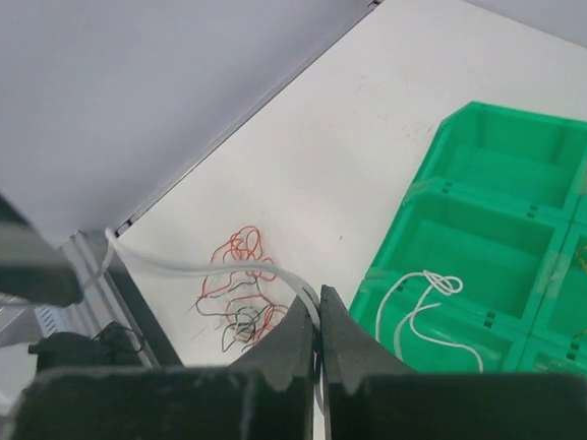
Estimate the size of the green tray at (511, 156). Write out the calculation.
Actual size ~ 18.1 cm
Edge pixels: (435, 136), (584, 172)
Size in pixels = sqrt((584 - 435)**2 + (172 - 136)**2) = 153 px
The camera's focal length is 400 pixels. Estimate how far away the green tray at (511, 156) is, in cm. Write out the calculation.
Distance = focal length * actual size / size in pixels = 400 * 18.1 / 153 = 47.3 cm
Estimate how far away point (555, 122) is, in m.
0.431
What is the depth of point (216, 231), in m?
0.608
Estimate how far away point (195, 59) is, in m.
0.638
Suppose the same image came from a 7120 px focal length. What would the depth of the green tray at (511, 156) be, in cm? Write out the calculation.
Distance = focal length * actual size / size in pixels = 7120 * 18.1 / 153 = 842.3 cm
